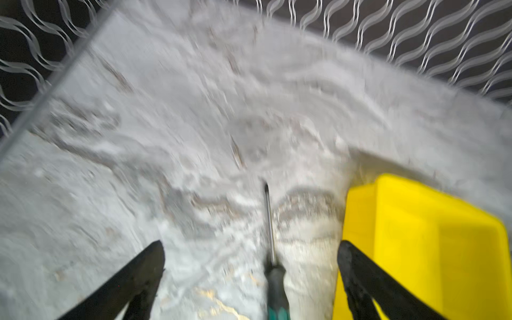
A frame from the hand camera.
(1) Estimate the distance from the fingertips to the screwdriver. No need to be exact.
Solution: 0.17 m
